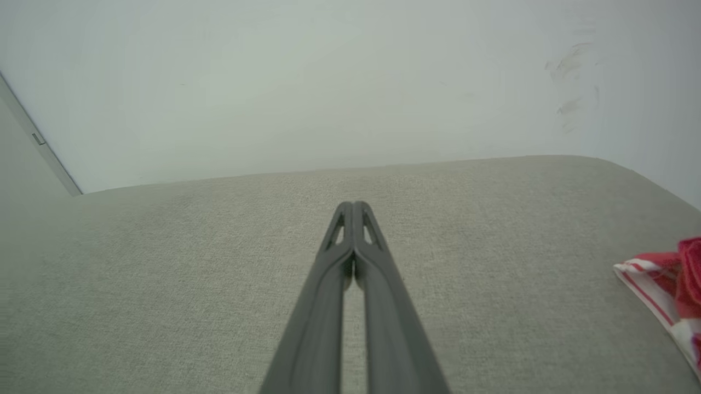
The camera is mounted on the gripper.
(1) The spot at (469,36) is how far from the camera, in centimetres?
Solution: The camera is 51.1 cm from the spot at (469,36).
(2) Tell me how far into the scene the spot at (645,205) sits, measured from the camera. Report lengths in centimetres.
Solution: 28.5 cm from the camera.
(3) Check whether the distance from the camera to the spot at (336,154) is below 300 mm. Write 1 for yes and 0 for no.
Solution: 0
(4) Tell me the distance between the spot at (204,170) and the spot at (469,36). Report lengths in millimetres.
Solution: Close to 712 mm.
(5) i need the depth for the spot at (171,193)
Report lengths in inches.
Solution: 18.7 in, roughly.
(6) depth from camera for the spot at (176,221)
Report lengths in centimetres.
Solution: The depth is 37.0 cm.
